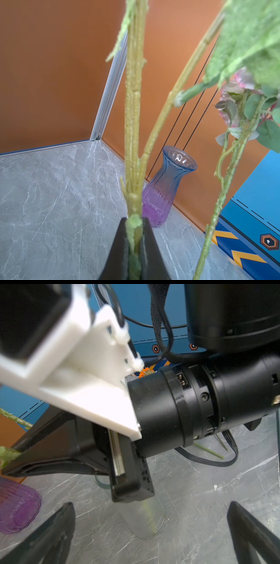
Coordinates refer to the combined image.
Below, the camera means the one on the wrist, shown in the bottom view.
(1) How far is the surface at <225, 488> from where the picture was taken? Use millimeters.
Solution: 349
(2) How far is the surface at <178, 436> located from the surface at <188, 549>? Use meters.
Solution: 0.302
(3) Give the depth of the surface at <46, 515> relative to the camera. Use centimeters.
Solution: 45.3
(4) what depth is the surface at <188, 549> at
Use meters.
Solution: 0.300
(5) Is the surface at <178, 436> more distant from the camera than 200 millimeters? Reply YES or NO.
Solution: NO
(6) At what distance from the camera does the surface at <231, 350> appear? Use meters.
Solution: 0.081
